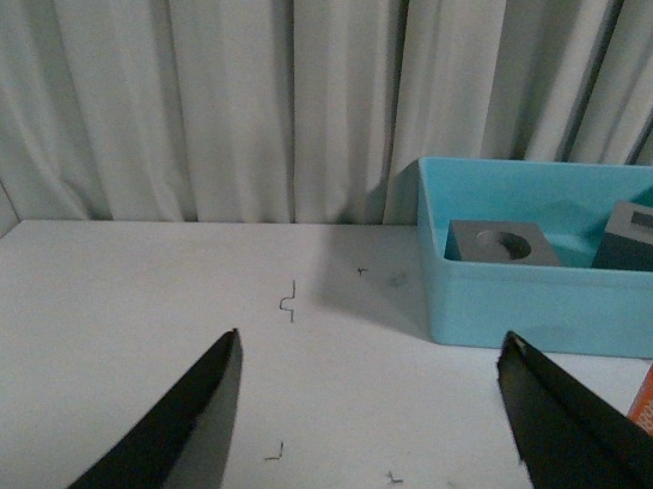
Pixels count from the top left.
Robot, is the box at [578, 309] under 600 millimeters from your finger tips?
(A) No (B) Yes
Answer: B
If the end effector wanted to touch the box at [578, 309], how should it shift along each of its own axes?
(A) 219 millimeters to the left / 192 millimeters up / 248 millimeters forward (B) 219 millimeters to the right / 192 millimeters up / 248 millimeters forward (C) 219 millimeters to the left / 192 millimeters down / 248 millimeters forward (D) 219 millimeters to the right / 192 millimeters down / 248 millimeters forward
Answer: D
